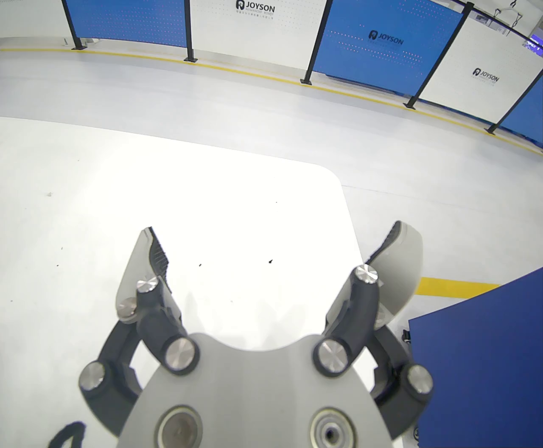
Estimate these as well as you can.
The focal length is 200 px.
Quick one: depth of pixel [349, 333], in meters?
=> about 0.065 meters
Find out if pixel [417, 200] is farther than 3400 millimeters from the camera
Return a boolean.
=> false
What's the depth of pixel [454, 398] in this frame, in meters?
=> about 0.565 meters
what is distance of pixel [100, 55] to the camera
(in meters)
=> about 2.150 meters
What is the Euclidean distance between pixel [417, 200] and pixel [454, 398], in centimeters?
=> about 122.7 centimeters
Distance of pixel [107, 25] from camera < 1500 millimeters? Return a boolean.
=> false
